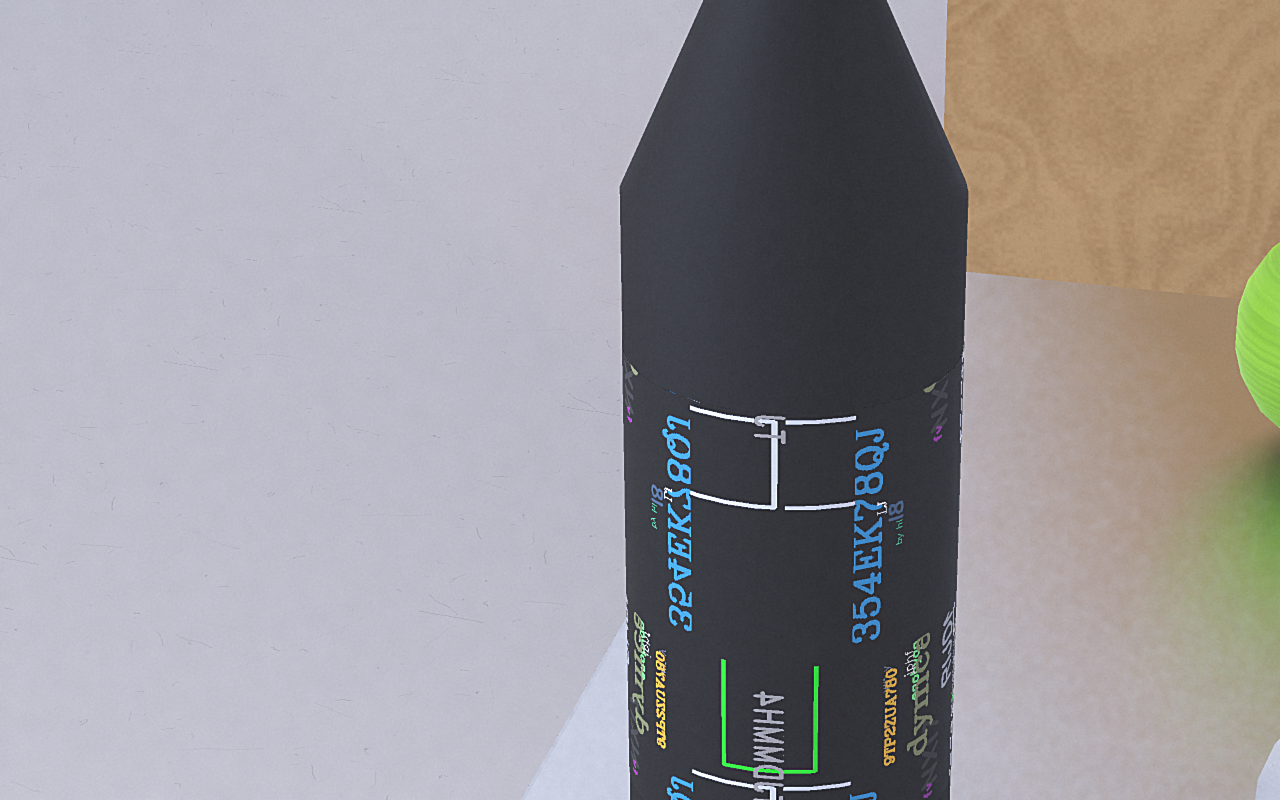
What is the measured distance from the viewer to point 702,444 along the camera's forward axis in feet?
2.391

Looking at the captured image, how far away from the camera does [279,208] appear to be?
3385 mm

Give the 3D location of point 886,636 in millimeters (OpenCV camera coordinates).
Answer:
(55, 52, 749)

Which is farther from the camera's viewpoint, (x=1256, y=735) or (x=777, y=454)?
(x=1256, y=735)

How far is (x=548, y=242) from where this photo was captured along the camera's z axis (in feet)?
10.820

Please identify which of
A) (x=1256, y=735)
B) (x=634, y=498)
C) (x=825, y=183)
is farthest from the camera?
(x=1256, y=735)

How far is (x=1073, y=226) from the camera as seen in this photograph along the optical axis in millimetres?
1415

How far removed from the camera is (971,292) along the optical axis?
114.2 cm

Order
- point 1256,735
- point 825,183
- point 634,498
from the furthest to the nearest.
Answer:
1. point 1256,735
2. point 634,498
3. point 825,183

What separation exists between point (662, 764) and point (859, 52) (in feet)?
0.575

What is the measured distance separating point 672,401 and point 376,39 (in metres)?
3.141

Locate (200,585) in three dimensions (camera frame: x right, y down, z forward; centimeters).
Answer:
(-34.9, 14.7, 268.6)

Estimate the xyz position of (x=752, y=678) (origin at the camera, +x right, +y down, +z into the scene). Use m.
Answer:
(0.025, 0.062, 0.749)

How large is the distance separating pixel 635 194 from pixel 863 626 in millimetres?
108

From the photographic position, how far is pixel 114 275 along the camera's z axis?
324.0 cm

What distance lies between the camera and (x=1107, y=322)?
1.119 meters

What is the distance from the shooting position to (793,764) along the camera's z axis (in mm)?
757

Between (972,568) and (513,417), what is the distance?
199.3 cm

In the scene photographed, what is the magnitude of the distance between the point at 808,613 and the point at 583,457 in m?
2.141

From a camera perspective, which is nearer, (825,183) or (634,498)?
(825,183)

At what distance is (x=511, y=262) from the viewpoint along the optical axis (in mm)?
3255

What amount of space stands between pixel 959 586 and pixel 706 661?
0.722 ft

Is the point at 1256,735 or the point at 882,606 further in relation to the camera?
the point at 1256,735
